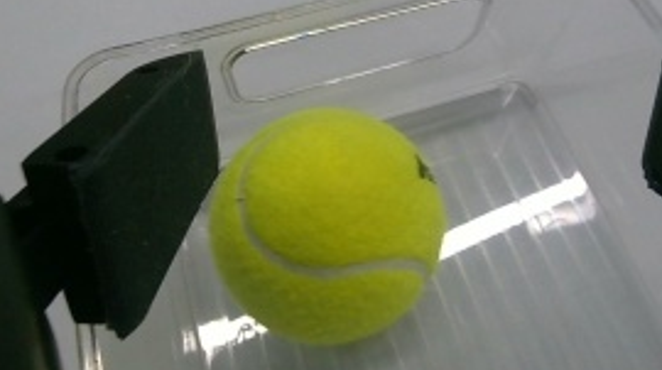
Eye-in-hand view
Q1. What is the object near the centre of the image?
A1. The object near the centre is a yellow tennis ball.

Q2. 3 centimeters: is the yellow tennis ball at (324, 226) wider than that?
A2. Yes

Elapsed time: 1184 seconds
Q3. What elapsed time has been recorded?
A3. 1184 seconds

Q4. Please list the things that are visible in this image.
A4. Tennis ball, clear plastic container, dark gripper fingers

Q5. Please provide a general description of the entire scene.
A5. A bright yellow tennis ball with a pale curved seam is seen against a transparent plastic container that has a slot-shaped opening near its upper edge. A dark gripper finger is at the left, and part of another dark piece appears at the right edge. Bright reflections are visible on the clear plastic.

